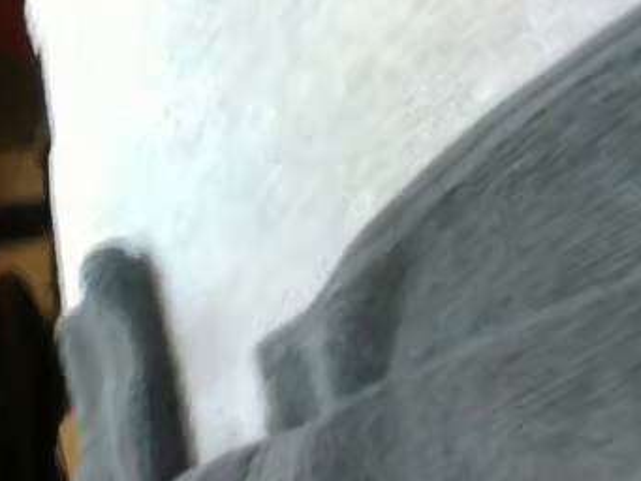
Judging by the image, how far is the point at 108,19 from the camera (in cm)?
50.5

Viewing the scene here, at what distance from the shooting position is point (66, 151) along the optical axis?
0.596 m

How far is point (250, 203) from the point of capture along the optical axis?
0.367 metres

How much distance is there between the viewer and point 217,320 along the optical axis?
1.330 feet

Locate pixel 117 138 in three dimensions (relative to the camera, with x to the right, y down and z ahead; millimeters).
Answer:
(-90, -45, 504)

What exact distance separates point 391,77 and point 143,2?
20.7 centimetres

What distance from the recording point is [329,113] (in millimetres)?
308

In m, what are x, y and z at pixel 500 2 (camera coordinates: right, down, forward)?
(0.036, -0.048, 0.230)

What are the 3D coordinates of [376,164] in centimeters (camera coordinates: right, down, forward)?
(1.4, -1.9, 28.6)

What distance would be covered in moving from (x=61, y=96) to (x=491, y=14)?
0.401 m

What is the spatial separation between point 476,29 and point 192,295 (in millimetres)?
215

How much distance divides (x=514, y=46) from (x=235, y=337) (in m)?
0.188

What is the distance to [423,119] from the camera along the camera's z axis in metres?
0.262

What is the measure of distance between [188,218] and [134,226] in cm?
7.4

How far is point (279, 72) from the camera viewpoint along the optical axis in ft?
1.105

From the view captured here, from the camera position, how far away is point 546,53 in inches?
8.62

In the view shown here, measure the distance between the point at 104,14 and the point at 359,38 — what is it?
9.81 inches

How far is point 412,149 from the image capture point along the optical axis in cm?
26.9
